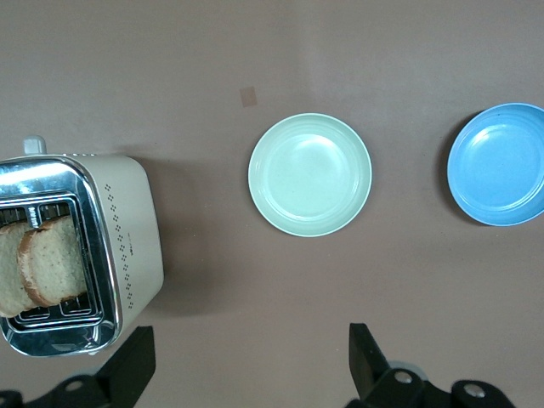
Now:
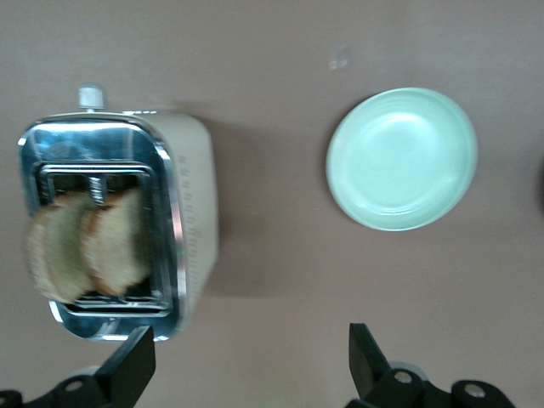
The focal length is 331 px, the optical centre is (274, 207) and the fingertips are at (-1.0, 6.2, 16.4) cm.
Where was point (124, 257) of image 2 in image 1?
[58, 273]
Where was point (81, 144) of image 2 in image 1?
[19, 181]
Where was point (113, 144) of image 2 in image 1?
[45, 179]
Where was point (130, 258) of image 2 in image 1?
[65, 274]
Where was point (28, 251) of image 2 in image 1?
out of view
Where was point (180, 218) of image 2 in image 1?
[105, 235]
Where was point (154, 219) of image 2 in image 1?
[83, 238]
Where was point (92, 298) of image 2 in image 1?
[35, 316]
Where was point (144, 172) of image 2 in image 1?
[73, 199]
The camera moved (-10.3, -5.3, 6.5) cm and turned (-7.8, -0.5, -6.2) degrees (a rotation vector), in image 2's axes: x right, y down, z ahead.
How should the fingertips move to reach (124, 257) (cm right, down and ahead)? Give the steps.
Match in image 1: (58, 273)
Lens distortion: small
With the camera's turn undone = (58, 273) rotated by (7.8, 0.5, 6.2) degrees = (61, 204)
Shift in x = 61 - 124 = -63 px
Pixels from centre = 61 - 274 = -213 px
Depth = (focal length × move right - pixels from centre × move ahead) / shift = (331 × (-10.3) - (-213) × 6.5) / (-63) = (-3409.3 - (-1384.5)) / (-63) = -2024.8 / (-63) = 32.1 cm
Right of the camera ≈ -14.8 cm
Down from the camera ≈ 4.9 cm
From the fingertips = (right, down, depth) - fingertips = (-14.8, 4.9, 32.1) - (-1.0, 6.2, 16.4) = (-13.8, -1.3, 15.7) cm
Would the fingertips close on that exact spot? no
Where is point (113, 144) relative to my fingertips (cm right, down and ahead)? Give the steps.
Match in image 1: (45, 179)
Lens distortion: small
With the camera's turn undone = (45, 179) rotated by (7.8, 0.5, 6.2) degrees = (50, 108)
Shift in x = 50 - 113 = -63 px
Pixels from centre = 50 - 274 = -224 px
Depth = (focal length × move right - pixels from centre × move ahead) / shift = (331 × (-10.3) - (-224) × 6.5) / (-63) = (-3409.3 - (-1456)) / (-63) = -1953.3 / (-63) = 31.0 cm
Right of the camera ≈ -15.3 cm
Down from the camera ≈ -5.9 cm
From the fingertips = (right, down, depth) - fingertips = (-15.3, -5.9, 31.0) - (-1.0, 6.2, 16.4) = (-14.3, -12.1, 14.6) cm
Would the fingertips close on that exact spot? no
